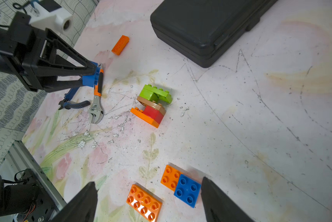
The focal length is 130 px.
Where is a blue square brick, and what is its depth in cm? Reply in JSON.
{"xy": [187, 193], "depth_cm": 19.2}
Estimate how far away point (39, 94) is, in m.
0.570
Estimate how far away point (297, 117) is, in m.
0.189
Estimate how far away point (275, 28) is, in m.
0.242
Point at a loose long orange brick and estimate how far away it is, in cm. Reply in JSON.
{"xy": [144, 203], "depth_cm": 23.2}
